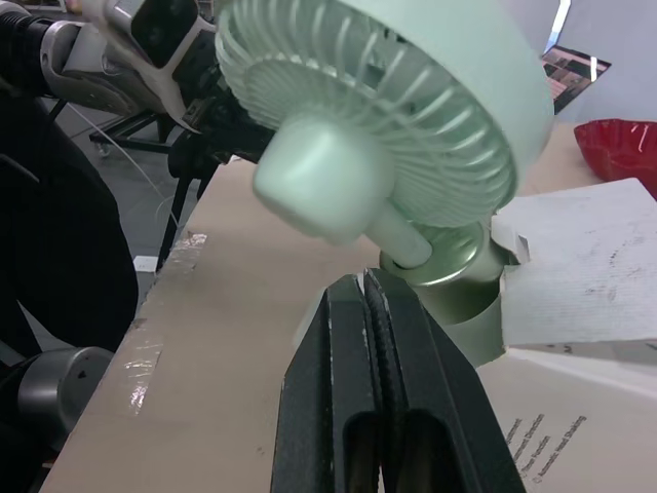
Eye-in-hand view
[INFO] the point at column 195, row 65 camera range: 10 inches
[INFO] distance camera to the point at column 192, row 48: 9 inches
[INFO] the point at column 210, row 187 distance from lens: 19 inches
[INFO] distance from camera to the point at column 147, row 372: 11 inches
